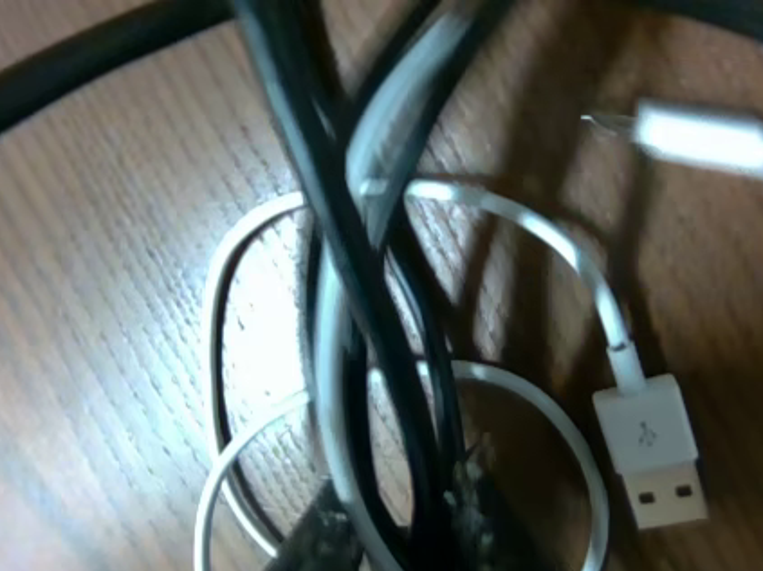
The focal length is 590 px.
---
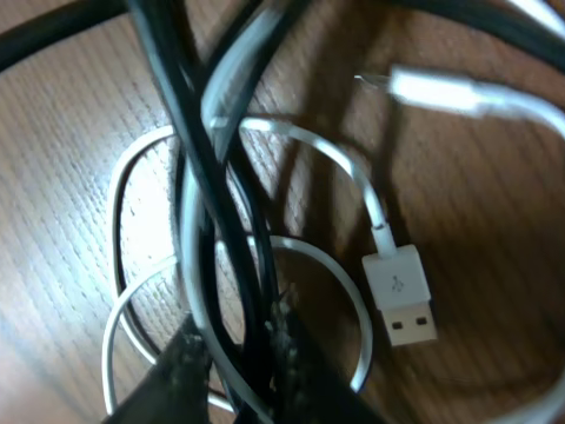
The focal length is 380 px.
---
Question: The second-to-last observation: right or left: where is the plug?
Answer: Right

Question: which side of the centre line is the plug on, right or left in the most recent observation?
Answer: Right

